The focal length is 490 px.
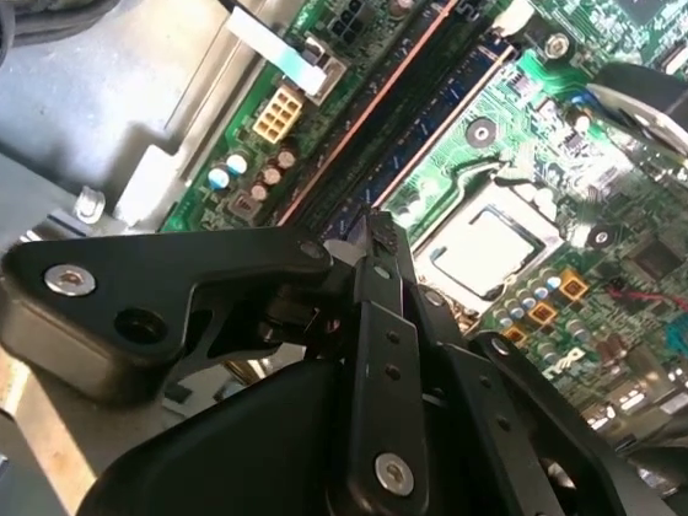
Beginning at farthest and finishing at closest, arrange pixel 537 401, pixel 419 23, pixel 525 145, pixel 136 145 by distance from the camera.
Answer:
pixel 136 145 → pixel 525 145 → pixel 419 23 → pixel 537 401

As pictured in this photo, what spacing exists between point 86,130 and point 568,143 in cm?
20.0

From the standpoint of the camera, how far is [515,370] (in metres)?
0.108

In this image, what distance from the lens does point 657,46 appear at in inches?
6.66

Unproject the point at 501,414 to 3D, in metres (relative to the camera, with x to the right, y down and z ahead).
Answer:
(0.027, 0.027, 0.083)

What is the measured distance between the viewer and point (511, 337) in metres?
0.233

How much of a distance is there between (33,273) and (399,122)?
5.55 inches

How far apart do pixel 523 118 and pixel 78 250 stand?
0.164 m

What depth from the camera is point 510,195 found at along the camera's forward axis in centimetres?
19.7

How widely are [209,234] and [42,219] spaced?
0.137 m

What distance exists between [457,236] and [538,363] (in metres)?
0.093

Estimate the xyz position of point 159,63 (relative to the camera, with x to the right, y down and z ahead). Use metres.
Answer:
(-0.073, -0.078, 0.195)

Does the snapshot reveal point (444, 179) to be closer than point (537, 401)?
No

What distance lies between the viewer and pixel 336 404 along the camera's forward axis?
0.077 m

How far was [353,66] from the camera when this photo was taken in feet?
0.574

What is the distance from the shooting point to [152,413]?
2.76 inches

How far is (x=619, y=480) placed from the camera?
0.276 ft

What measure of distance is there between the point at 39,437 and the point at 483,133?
0.171m

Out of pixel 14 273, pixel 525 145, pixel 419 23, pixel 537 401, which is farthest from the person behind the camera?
pixel 525 145

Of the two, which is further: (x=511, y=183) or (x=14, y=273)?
(x=511, y=183)

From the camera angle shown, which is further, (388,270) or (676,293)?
(676,293)

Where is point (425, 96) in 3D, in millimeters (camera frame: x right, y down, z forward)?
(30, -59, 176)

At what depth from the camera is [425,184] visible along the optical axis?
20.0 centimetres
